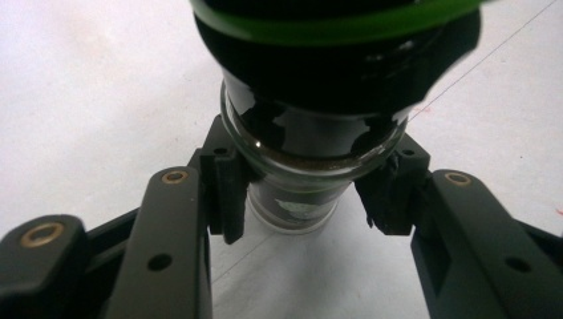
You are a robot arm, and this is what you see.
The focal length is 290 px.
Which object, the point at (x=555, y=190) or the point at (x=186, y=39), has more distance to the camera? the point at (x=186, y=39)
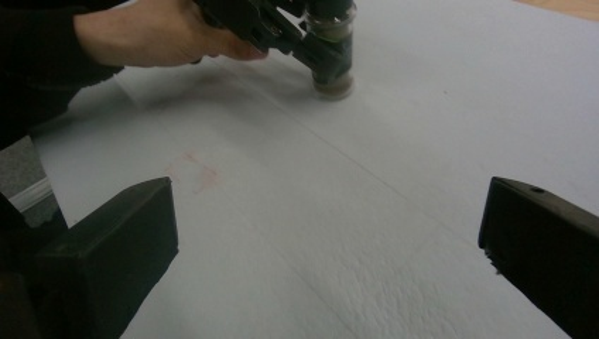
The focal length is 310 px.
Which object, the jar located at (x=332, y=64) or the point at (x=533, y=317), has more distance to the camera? the jar located at (x=332, y=64)
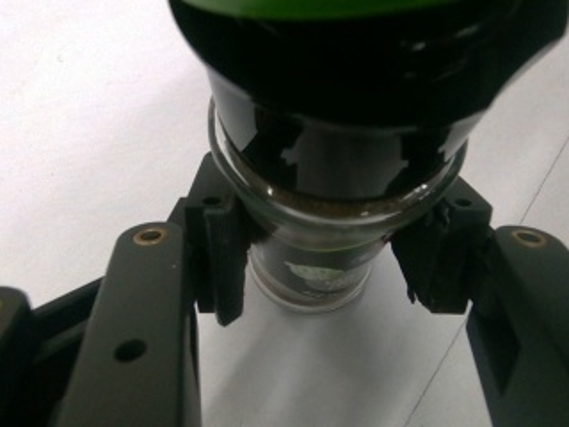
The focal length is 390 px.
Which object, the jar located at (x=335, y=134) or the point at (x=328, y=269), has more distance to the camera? the point at (x=328, y=269)
